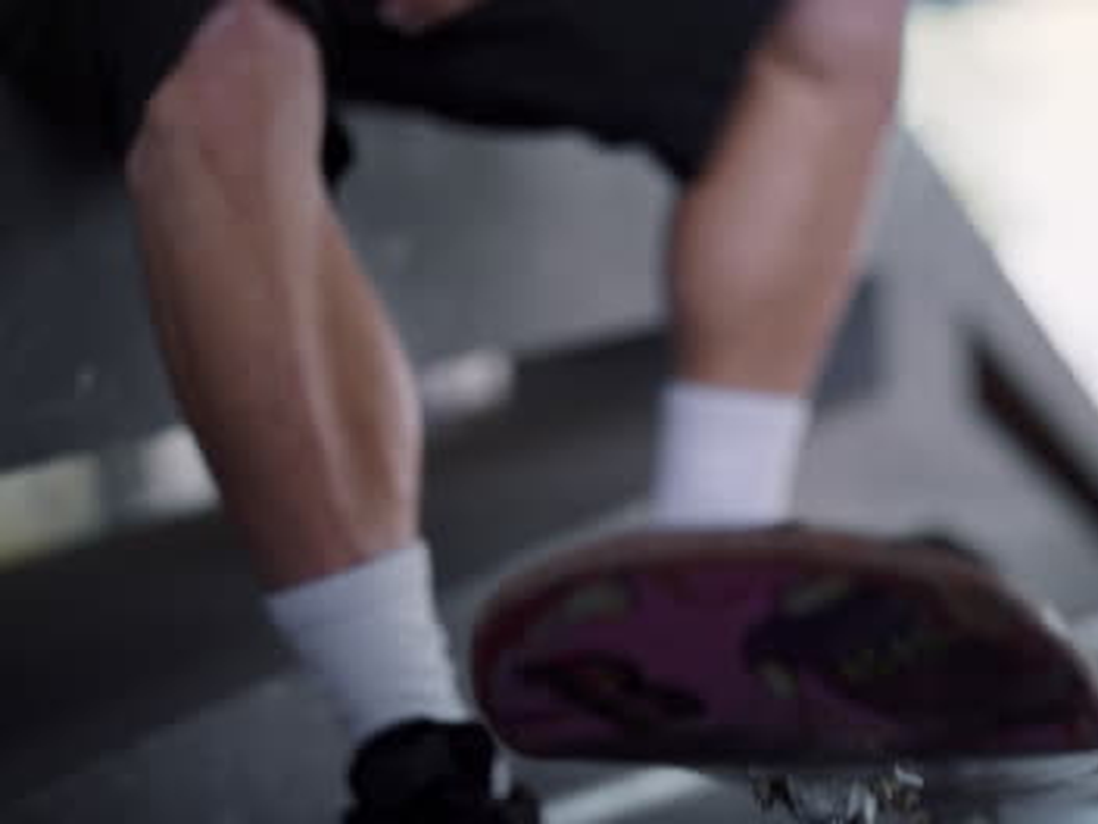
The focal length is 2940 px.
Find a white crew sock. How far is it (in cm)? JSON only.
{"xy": [375, 644], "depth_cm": 161.4}
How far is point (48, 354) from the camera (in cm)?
183.1
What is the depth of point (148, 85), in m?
1.601
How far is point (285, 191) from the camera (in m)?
1.603
